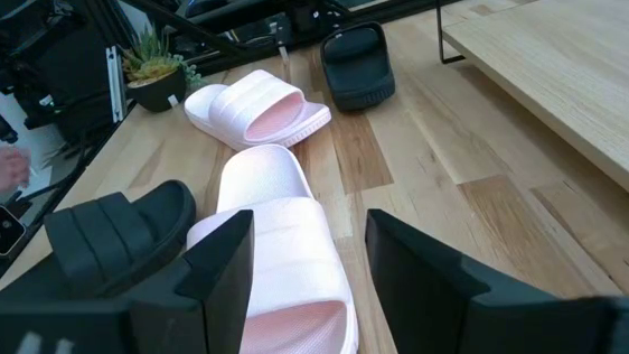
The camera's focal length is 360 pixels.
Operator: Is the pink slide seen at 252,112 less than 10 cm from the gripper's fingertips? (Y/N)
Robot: N.
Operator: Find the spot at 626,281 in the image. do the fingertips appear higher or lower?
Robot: Higher.
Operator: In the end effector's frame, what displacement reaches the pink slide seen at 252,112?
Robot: Left: 4.2 cm, then down: 3.5 cm, then forward: 30.2 cm.
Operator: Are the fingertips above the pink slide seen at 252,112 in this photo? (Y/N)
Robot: N.
